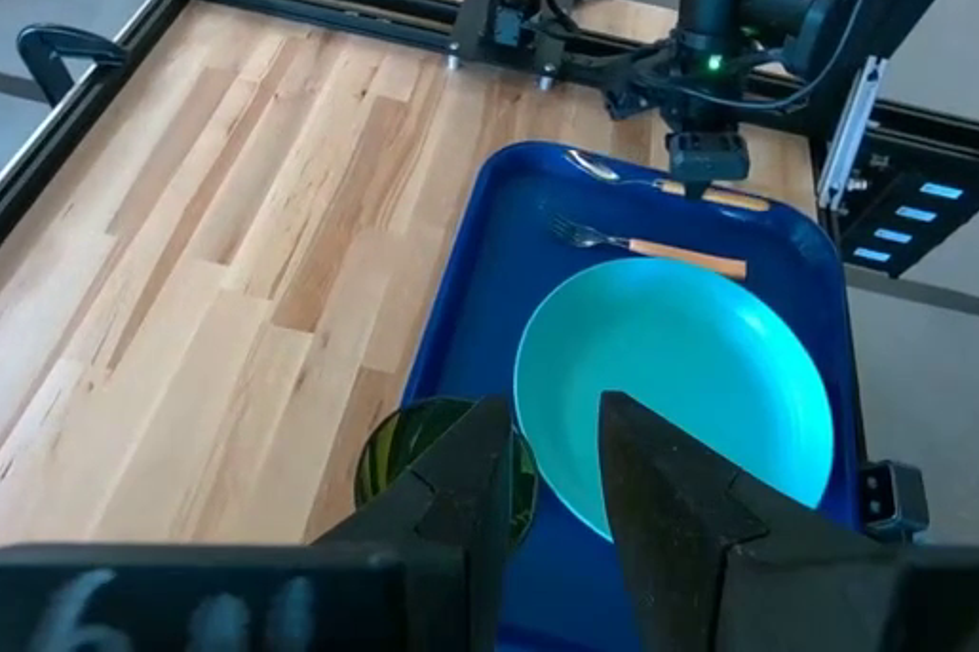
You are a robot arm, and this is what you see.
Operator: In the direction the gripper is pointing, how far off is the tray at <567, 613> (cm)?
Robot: Looks like 23.4 cm.
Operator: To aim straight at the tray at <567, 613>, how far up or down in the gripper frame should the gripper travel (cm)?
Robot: 28.5 cm down relative to the gripper axis.
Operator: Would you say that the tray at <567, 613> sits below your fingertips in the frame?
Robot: Yes.
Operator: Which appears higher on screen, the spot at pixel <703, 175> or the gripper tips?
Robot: In the picture, the spot at pixel <703, 175> appears higher than the gripper tips.
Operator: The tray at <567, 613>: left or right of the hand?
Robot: Right!
